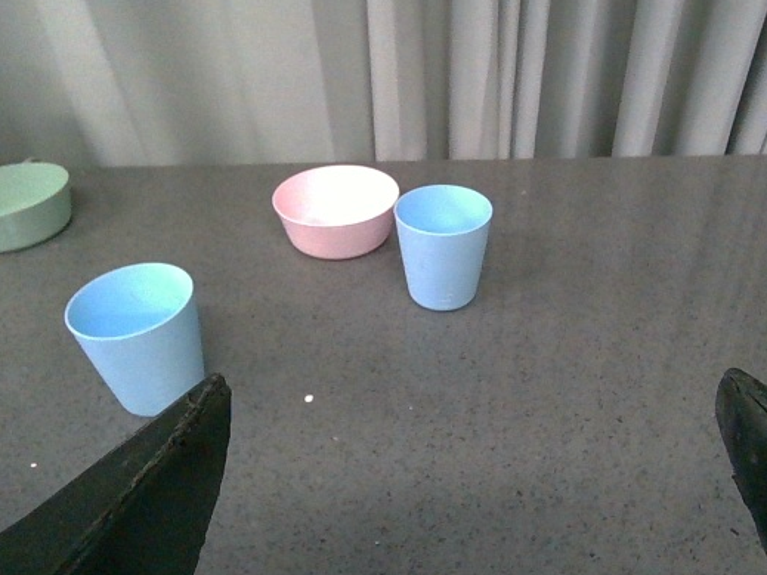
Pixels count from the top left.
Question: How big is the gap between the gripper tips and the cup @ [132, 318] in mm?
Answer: 368 mm

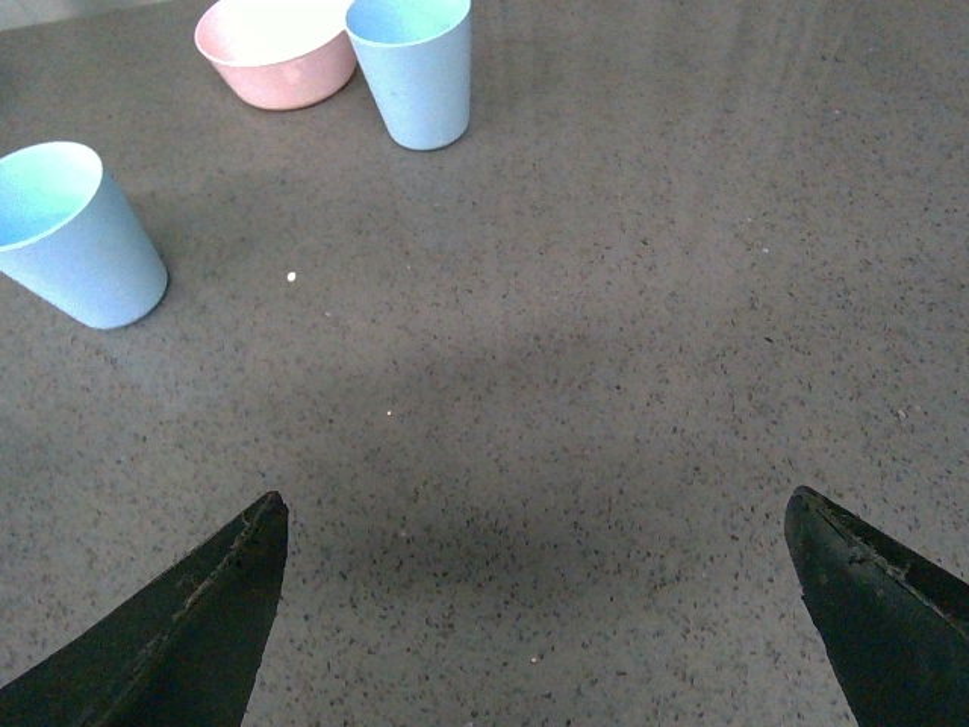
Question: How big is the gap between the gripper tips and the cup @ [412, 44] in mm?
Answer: 318 mm

